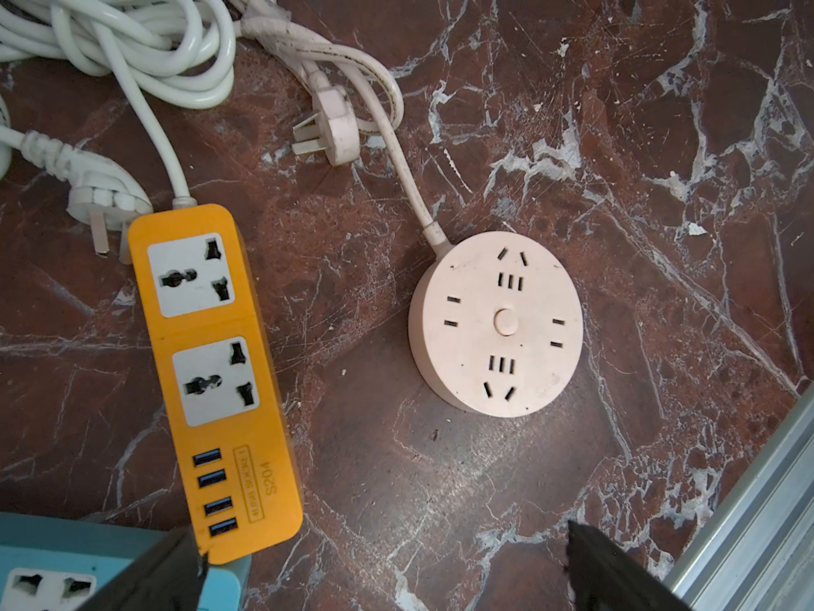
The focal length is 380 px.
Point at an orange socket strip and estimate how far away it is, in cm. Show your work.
Pixel: (188, 253)
Edge pixels: (178, 209), (256, 550)
Size in the image = √((256 - 178)² + (550 - 209)²) = 350 px
Physical size ≈ 15.8 cm
Depth = focal length × physical size / size in the image = 380 × 15.8 / 350 = 17.2 cm
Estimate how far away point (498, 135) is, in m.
0.257
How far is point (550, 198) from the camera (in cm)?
26.1
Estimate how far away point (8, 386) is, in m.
0.188
